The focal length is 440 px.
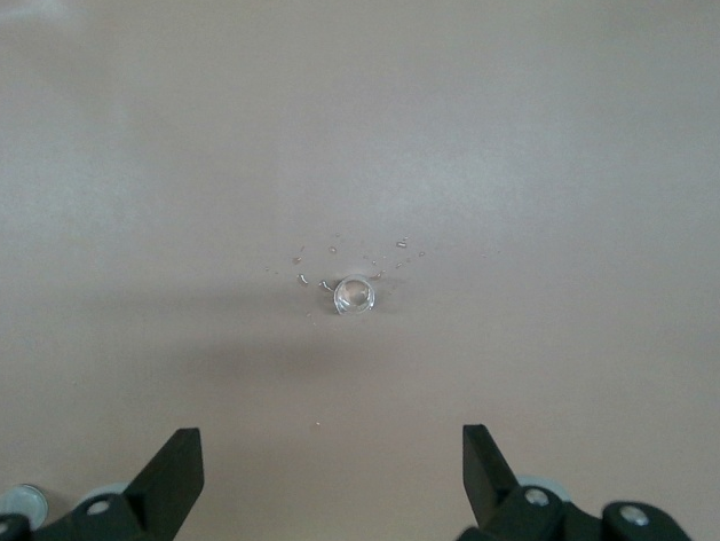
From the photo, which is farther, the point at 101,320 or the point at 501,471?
the point at 101,320

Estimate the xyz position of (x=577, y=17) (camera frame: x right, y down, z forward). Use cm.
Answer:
(29.2, -34.0, 58.9)

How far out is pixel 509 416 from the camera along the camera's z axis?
2.100ft

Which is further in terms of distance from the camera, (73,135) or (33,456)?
(33,456)

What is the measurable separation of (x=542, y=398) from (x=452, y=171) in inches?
13.79

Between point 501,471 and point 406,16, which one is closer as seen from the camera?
point 501,471

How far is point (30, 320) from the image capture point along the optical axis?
24.93 inches

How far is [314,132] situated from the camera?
60.2 cm

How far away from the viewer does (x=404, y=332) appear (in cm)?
62.8

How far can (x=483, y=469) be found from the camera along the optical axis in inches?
4.85

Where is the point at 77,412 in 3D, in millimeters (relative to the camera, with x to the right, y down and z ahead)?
(-414, 207, 645)

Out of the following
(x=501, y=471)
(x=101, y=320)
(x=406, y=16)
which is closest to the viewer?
(x=501, y=471)

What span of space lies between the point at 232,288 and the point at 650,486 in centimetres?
68.2

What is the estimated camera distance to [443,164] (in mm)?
606

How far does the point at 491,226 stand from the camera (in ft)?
2.015

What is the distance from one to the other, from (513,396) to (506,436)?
0.201 feet

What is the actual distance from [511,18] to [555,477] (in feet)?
2.142

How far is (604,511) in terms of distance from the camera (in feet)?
0.341

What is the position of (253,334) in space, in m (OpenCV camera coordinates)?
(-0.151, 0.090, 0.629)

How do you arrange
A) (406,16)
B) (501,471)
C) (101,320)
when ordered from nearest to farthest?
(501,471) < (406,16) < (101,320)

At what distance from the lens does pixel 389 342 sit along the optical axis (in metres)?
0.630

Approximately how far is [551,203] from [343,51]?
351 mm

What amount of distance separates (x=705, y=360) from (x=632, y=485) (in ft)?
0.700
